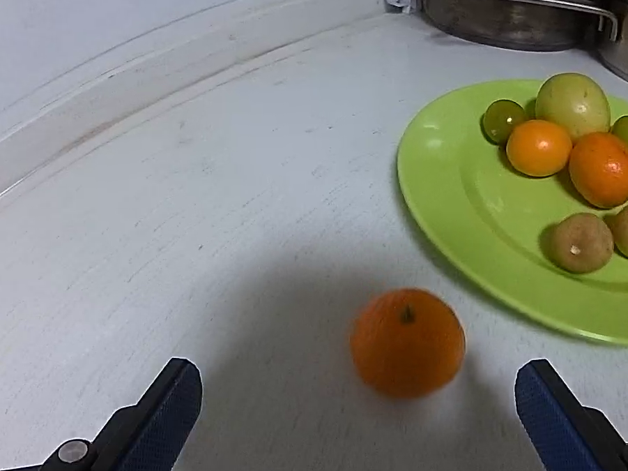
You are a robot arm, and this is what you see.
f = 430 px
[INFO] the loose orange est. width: 40 millimetres
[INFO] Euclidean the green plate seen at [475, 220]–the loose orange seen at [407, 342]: 86 millimetres
